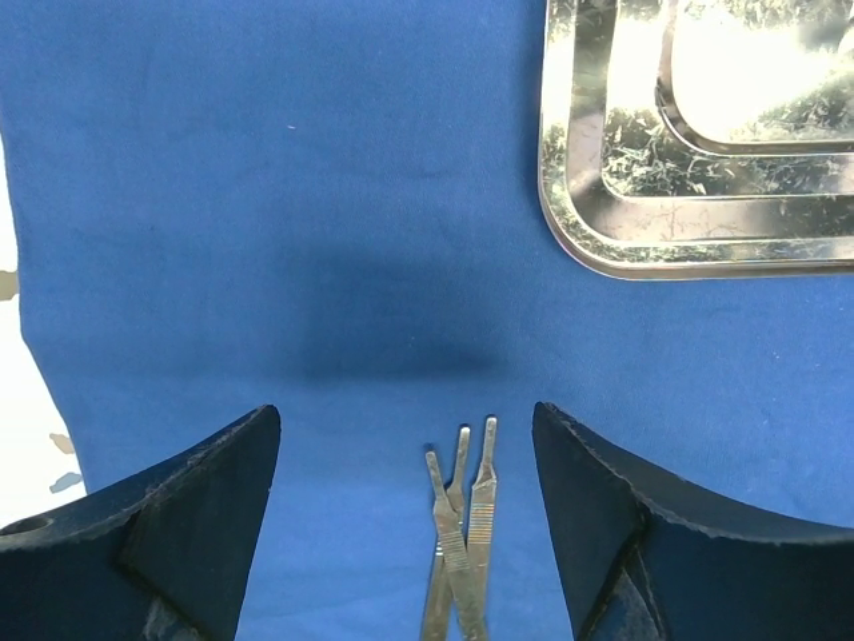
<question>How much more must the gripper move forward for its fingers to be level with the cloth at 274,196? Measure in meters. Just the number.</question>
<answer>0.051</answer>
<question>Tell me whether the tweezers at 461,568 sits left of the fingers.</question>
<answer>No.</answer>
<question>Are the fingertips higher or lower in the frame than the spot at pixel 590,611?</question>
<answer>Higher.</answer>
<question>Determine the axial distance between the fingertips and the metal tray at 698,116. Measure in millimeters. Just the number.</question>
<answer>63</answer>
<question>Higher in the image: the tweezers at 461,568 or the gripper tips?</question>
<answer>The gripper tips.</answer>
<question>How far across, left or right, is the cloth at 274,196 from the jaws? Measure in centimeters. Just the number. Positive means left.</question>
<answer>4.0</answer>
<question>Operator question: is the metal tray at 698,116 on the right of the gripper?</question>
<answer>Yes.</answer>
